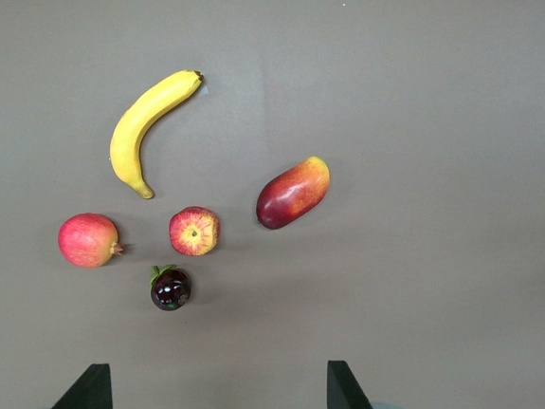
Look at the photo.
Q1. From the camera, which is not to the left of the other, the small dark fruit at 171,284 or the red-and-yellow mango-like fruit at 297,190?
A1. The red-and-yellow mango-like fruit

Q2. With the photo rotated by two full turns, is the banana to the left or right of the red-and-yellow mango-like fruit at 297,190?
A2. Left

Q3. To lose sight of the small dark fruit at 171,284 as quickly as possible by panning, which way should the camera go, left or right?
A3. Right

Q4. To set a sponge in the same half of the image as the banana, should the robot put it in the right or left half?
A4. Left

